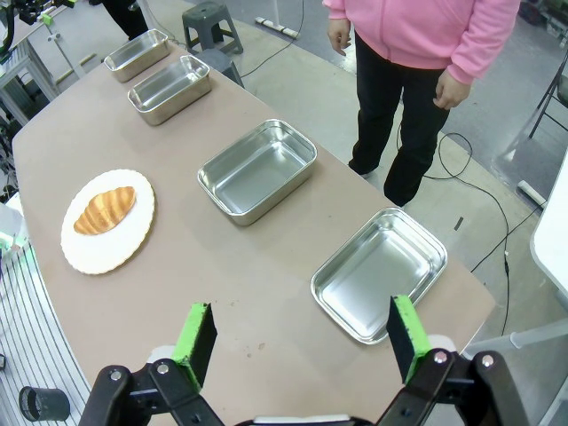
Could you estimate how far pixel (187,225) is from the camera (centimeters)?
53.7

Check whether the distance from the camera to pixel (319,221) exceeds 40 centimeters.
Yes

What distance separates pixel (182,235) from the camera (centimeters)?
53.0

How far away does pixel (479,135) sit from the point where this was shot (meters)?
1.677

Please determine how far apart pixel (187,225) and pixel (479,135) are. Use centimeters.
186.6

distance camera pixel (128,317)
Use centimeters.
47.0

